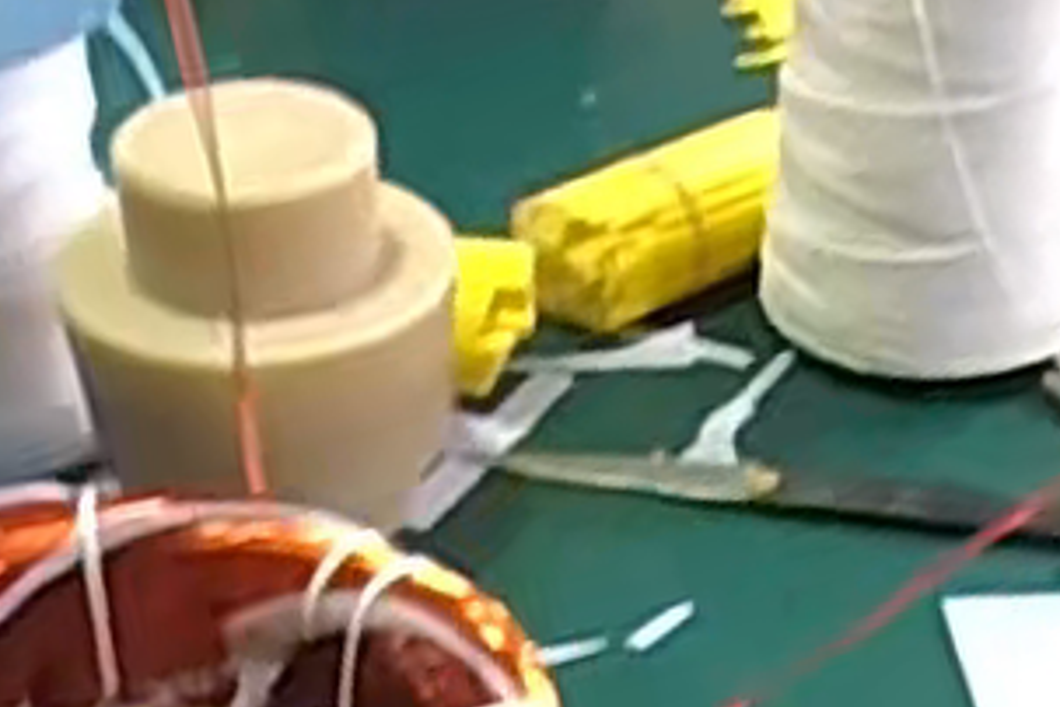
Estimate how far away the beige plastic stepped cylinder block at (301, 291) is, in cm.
64.9
